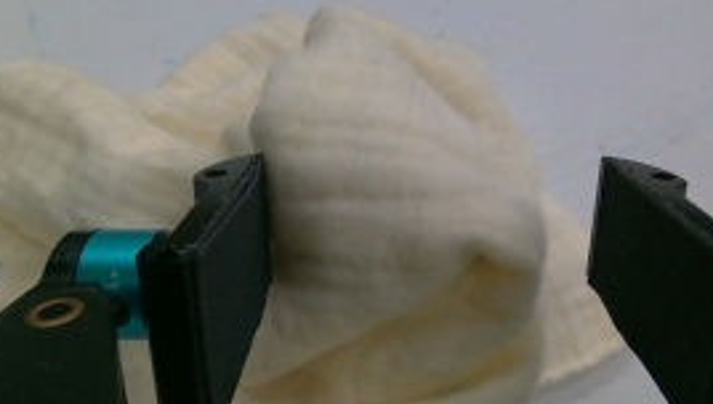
Query: From this vantage point, how far off is the surface at 22,43? A rough figure will do.
Result: Its depth is about 0.19 m.
Query: Estimate the camera's range to the surface at 546,11. A rough figure will do.
Result: Close to 0.23 m.
Query: Estimate the distance from the camera to the surface at 41,208. A rough figure will do.
Result: Maybe 0.12 m.
Query: how far away is the surface at 115,184 from the surface at 703,35
A rough figure will do.
Result: It comes to 0.24 m.
Query: Estimate the distance from the camera to the surface at 698,176. A rough figure will do.
Result: 0.19 m or so.
